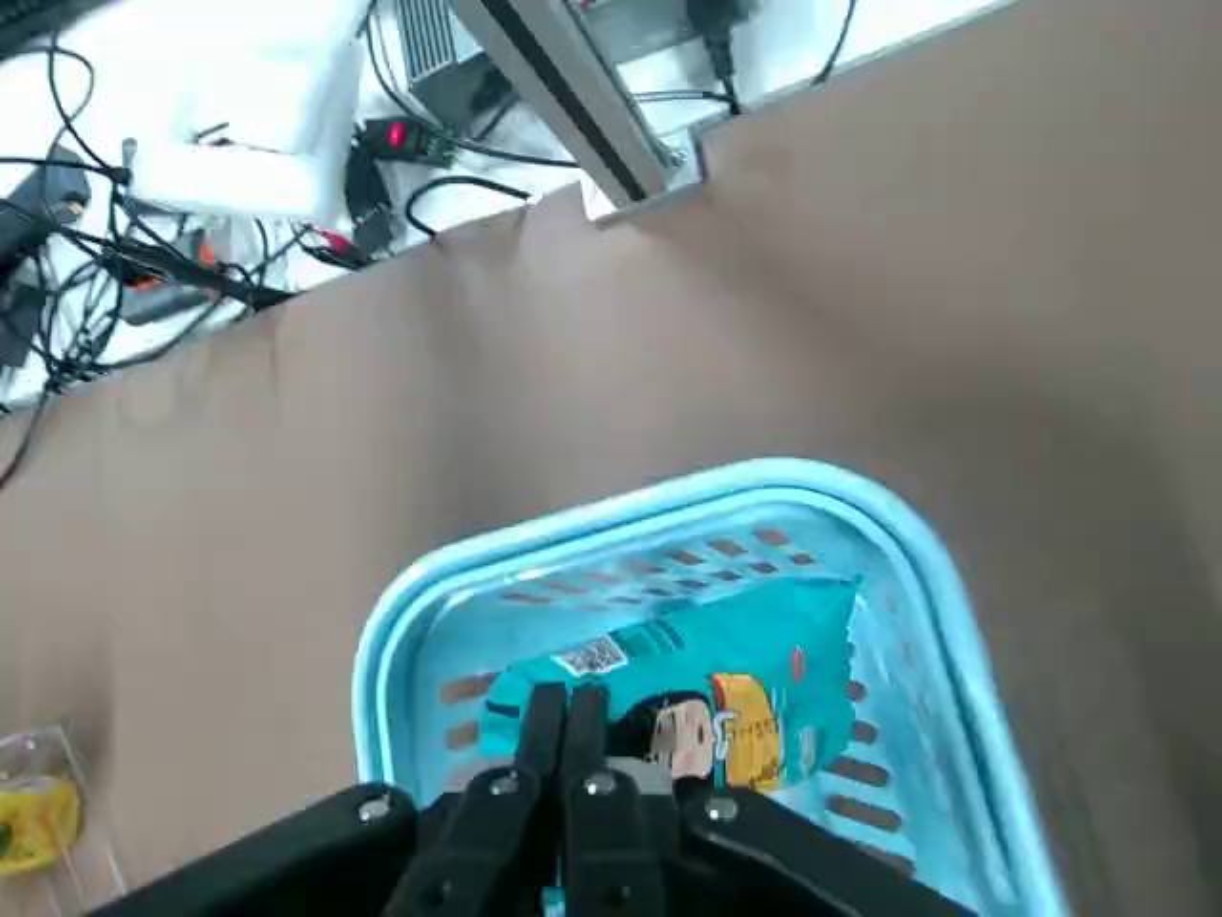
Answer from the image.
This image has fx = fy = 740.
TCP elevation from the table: 11.0 inches
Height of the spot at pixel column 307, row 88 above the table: 1.9 inches
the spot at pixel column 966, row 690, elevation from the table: 6.9 inches
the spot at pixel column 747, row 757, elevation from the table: 10.0 inches
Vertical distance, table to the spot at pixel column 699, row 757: 10.5 inches
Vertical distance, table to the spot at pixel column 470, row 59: 1.5 inches
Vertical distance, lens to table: 16.8 inches
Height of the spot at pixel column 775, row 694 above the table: 9.7 inches
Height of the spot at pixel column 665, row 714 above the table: 10.7 inches
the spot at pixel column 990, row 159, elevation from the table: 0.0 inches
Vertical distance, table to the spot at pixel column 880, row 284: 0.0 inches
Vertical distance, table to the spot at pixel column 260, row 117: 2.1 inches
